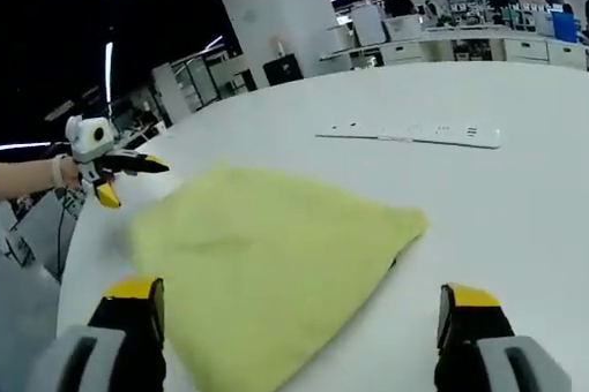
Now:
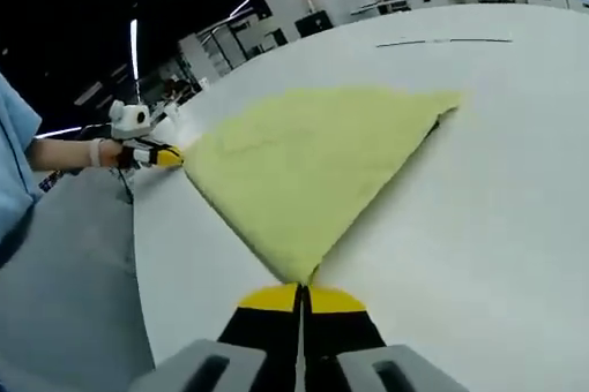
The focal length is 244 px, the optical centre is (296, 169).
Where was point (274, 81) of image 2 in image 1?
[202, 161]
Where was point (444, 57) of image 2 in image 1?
[391, 182]
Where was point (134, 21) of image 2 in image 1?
[109, 44]
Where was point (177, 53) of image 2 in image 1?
[150, 81]
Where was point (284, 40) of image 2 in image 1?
[253, 85]
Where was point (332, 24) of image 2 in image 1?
[300, 72]
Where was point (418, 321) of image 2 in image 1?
out of view
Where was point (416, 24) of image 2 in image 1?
[374, 97]
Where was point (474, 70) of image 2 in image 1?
[426, 229]
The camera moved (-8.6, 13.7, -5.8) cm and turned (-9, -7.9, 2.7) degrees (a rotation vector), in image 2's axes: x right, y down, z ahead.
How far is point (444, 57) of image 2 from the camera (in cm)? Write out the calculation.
In image 1: (391, 182)
Lens distortion: too large to triangulate
Depth by eye ≈ 28.3 cm
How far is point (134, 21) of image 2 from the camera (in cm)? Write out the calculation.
In image 1: (109, 44)
Lens distortion: too large to triangulate
Depth by eye ≈ 307.9 cm
